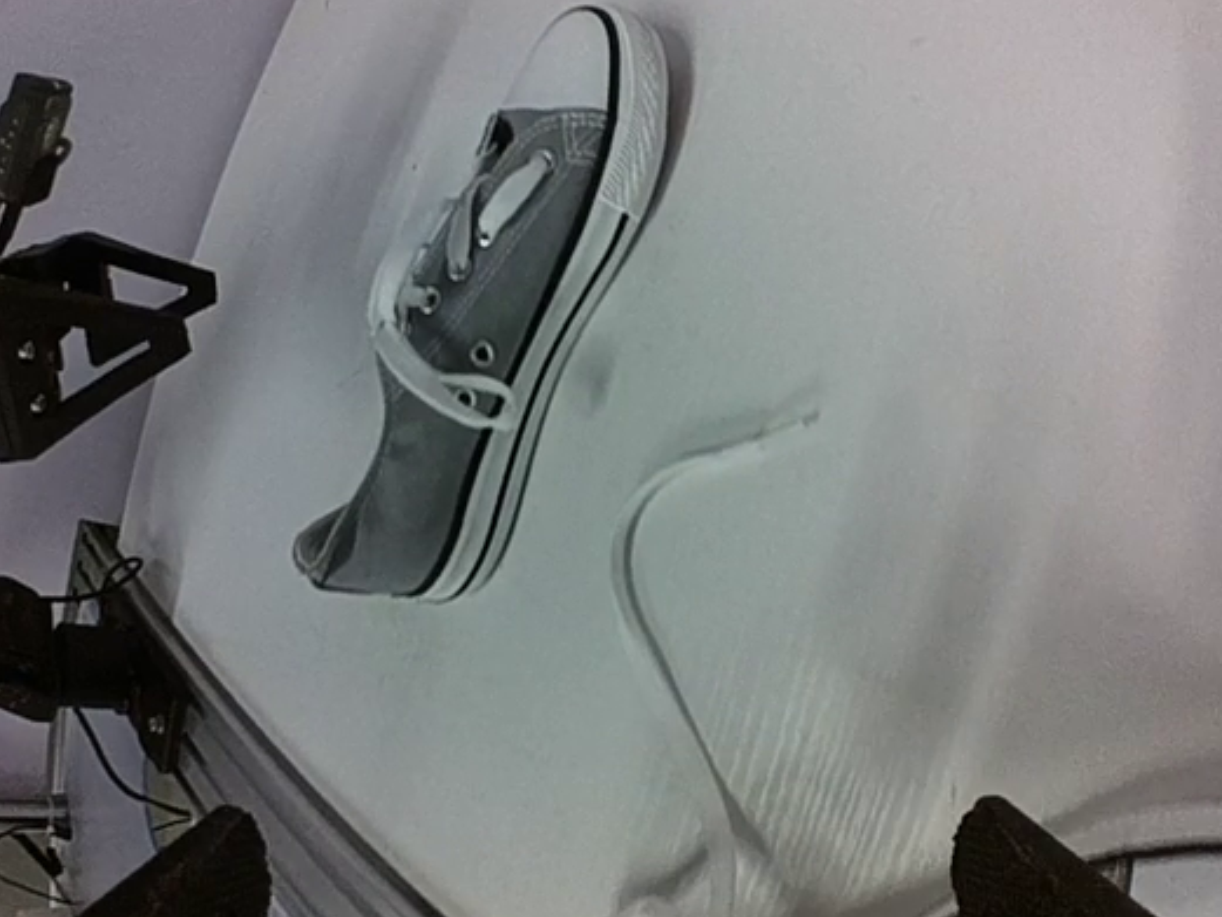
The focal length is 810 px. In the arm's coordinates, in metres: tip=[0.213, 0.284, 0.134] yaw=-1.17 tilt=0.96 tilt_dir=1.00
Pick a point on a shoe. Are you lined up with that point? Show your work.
Shoe: pixel (479, 315)
Spot straight below the gripper: (939, 744)
Error right in the picture ≈ -0.134 m
Error up in the picture ≈ 0.146 m
Picture right, in the arm's axes = (cos(yaw), sin(yaw)) = (cos(-1.17), sin(-1.17)) = (0.390, -0.921)
Picture up, in the arm's axes = (-sin(yaw), cos(yaw)) = (0.921, 0.390)
Move = error right × picture right + error up × picture up = -0.134 × (0.390, -0.921) + 0.146 × (0.921, 0.390) = (0.082, 0.180) m
New position = tip + move = (0.213, 0.284) + (0.082, 0.180) = (0.295, 0.464) m
Distance to move = √(0.082² + 0.180²) = 0.198 m
Lined up (within 0.02 m)? 0.198 ≥ 0.02, so no
